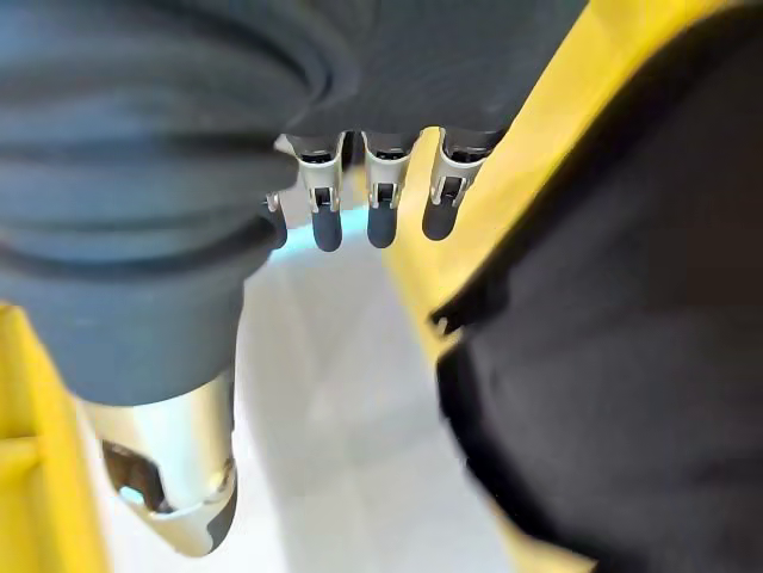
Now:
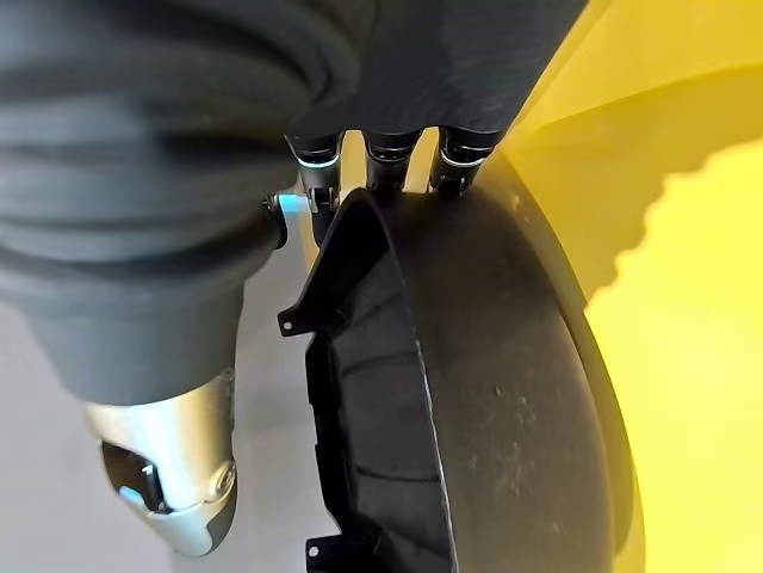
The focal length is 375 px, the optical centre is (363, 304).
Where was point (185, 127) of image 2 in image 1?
on the gripper
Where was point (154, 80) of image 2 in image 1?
on the gripper
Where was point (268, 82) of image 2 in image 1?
on the gripper
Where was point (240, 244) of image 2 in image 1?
on the gripper
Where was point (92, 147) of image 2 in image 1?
on the gripper
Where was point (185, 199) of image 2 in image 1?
on the gripper
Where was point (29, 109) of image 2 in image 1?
on the gripper
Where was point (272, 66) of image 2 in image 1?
on the gripper
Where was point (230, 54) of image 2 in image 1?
on the gripper
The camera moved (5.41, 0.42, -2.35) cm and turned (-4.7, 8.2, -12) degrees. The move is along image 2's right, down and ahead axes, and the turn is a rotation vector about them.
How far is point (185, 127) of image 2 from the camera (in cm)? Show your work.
In image 1: it moves with the camera, so can't triangulate
Estimated depth ≈ 4.5 cm
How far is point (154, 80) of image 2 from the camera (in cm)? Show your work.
In image 1: it moves with the camera, so can't triangulate
Estimated depth ≈ 4.0 cm
